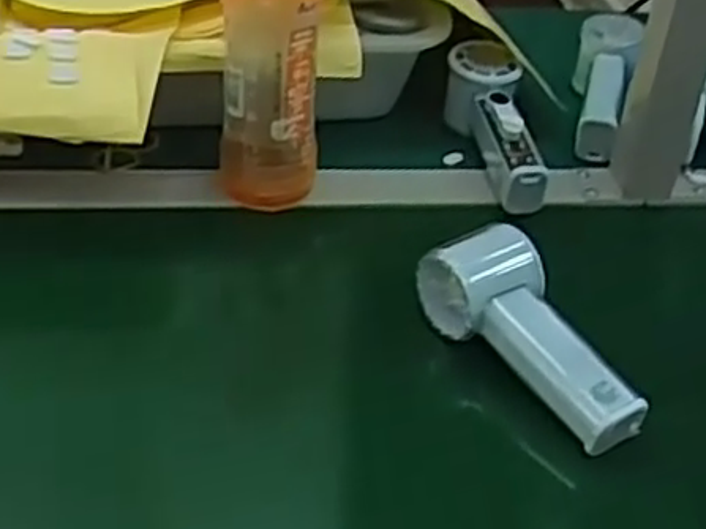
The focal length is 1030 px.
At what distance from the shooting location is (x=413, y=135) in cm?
79.7

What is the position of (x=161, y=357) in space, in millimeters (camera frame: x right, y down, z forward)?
(-135, 66, 744)

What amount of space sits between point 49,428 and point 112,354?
0.213 ft

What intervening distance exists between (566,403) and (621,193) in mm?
234

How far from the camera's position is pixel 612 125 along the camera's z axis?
748mm

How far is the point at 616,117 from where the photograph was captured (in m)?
0.745

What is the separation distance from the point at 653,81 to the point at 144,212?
0.363m

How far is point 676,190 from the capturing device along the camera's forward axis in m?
0.743

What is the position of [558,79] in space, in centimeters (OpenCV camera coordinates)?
(17.5, -15.8, 86.9)

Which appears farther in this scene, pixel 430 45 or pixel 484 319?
pixel 430 45

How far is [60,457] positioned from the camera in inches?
28.59

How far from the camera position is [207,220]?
740 mm

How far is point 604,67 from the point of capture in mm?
808

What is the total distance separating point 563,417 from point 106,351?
342mm

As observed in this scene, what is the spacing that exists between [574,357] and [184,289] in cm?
30.4

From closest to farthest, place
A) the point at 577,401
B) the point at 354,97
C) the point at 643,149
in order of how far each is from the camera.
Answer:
the point at 577,401, the point at 643,149, the point at 354,97

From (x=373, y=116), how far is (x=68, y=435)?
324 mm

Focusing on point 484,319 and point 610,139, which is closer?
point 484,319

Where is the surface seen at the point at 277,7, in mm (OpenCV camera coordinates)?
(-44, -152, 607)

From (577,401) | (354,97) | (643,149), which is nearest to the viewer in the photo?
(577,401)

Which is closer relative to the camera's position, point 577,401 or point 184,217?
point 577,401

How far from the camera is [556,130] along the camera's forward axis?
0.784 meters

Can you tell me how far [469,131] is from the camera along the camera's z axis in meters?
0.771
